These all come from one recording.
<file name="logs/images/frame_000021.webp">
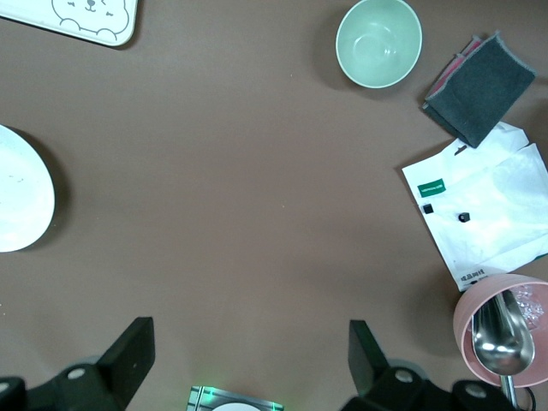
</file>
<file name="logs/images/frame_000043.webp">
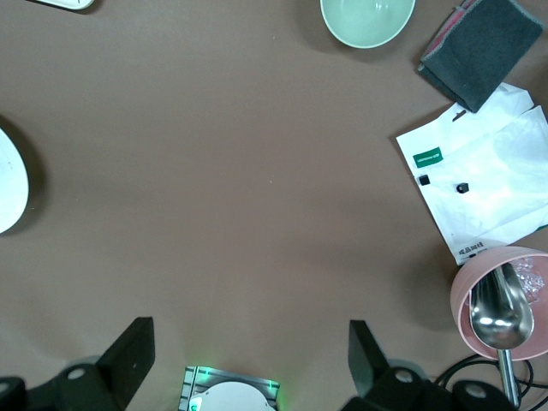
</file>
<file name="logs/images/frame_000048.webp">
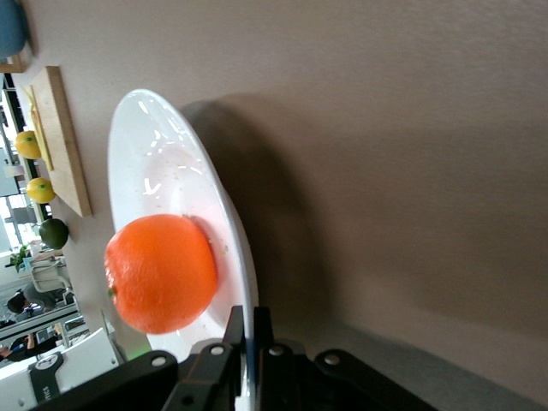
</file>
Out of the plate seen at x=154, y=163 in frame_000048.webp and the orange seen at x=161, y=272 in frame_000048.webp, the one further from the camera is the plate.
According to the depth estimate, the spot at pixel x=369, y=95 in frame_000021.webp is 53.0 cm from the camera.
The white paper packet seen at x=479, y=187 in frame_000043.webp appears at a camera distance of 54.0 cm.
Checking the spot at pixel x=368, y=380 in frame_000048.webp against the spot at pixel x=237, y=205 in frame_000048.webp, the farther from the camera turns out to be the spot at pixel x=237, y=205 in frame_000048.webp.
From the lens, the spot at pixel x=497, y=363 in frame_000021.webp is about 55.4 cm away.
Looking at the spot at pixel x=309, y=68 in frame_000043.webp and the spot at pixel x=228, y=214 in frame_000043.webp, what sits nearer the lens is the spot at pixel x=309, y=68 in frame_000043.webp.
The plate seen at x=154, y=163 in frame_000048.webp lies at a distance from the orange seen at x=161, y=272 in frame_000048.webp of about 8.1 cm.
